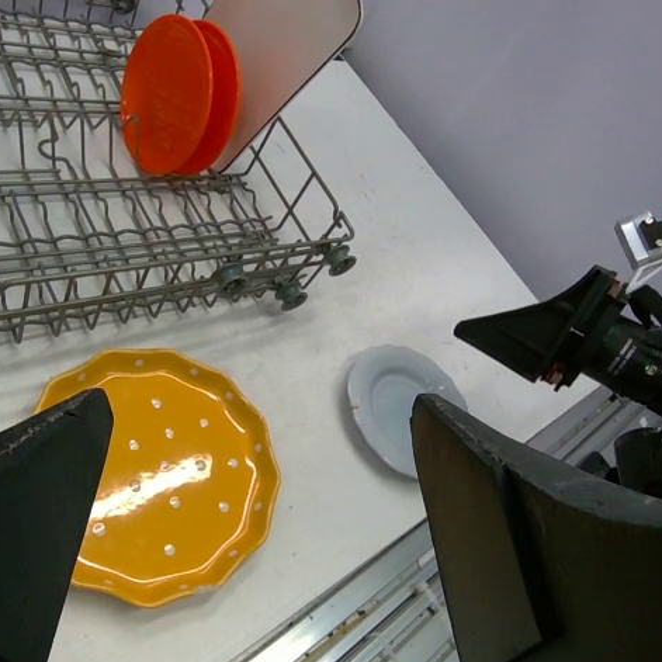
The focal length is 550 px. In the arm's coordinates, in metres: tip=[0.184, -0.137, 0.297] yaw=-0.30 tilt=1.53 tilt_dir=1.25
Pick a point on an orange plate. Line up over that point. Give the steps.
Orange plate: at (190, 481)
Spot straight below the gripper: (80, 602)
Gap right in the image ≈ 0.063 m
Gap up in the image ≈ 0.091 m
Image right, in the arm's axes = (cos(yaw), sin(yaw)) = (cos(-0.30), sin(-0.30)) = (0.955, -0.296)
Image up, in the arm's axes = (-sin(yaw), cos(yaw)) = (0.296, 0.955)
Move = gap right × image right + gap up × image up = 0.063 × (0.955, -0.296) + 0.091 × (0.296, 0.955) = (0.087, 0.068) m
New position = tip + move = (0.184, -0.137) + (0.087, 0.068) = (0.271, -0.069) m
Distance to move = √(0.087² + 0.068²) = 0.110 m
Lined up before moving (within 0.02 m)? 0.110 ≥ 0.02, so no
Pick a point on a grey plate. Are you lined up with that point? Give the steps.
Grey plate: at (390, 375)
Spot straight below the gripper: (80, 602)
Gap right in the image ≈ 0.263 m
Gap up in the image ≈ 0.239 m
Image right, in the arm's axes = (cos(yaw), sin(yaw)) = (cos(-0.30), sin(-0.30)) = (0.955, -0.296)
Image up, in the arm's axes = (-sin(yaw), cos(yaw)) = (0.296, 0.955)
Move = gap right × image right + gap up × image up = 0.263 × (0.955, -0.296) + 0.239 × (0.296, 0.955) = (0.322, 0.150) m
New position = tip + move = (0.184, -0.137) + (0.322, 0.150) = (0.506, 0.013) m
Distance to move = √(0.322² + 0.150²) = 0.355 m
Lined up (within 0.02 m)? 0.355 ≥ 0.02, so no
